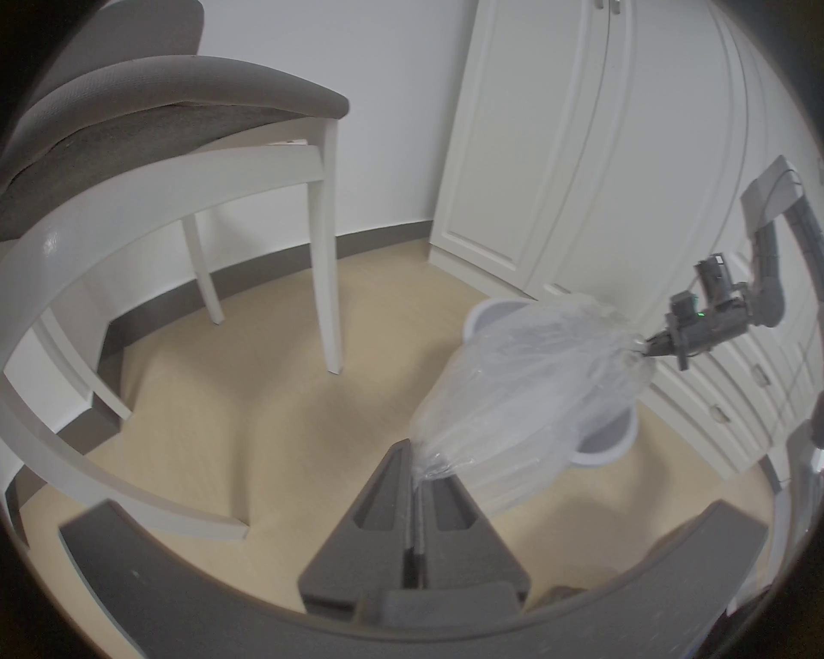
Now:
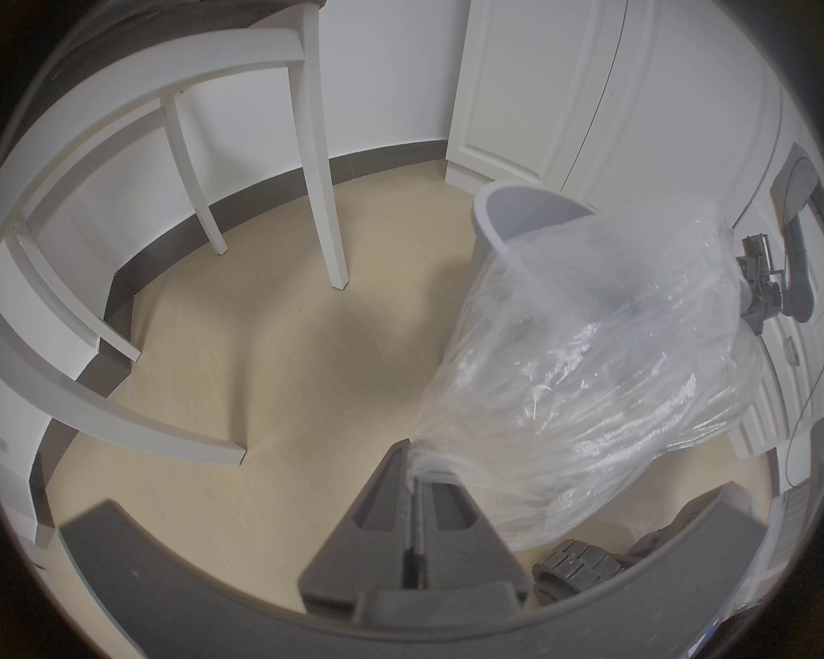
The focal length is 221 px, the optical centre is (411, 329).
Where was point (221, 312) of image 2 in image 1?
[219, 385]
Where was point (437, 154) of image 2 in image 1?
[420, 234]
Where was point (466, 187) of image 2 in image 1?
[447, 269]
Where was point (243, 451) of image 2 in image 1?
[246, 527]
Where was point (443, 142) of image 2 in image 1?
[427, 224]
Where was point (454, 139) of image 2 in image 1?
[438, 226]
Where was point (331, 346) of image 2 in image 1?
[329, 430]
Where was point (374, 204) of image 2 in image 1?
[365, 285]
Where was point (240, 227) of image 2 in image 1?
[238, 296]
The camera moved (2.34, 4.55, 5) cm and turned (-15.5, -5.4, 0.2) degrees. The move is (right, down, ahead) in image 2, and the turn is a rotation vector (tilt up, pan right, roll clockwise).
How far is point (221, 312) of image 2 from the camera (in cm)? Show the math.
In image 1: (219, 385)
Lens distortion: too large to triangulate
Depth ≈ 35.7 cm
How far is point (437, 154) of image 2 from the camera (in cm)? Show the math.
In image 1: (420, 234)
Lens distortion: too large to triangulate
Depth ≈ 83.5 cm
